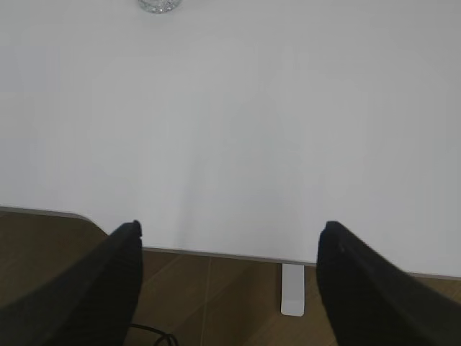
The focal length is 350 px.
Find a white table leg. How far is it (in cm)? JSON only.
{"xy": [292, 290], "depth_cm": 103.9}
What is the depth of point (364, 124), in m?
0.384
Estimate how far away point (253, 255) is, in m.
0.320
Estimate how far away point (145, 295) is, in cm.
103.9
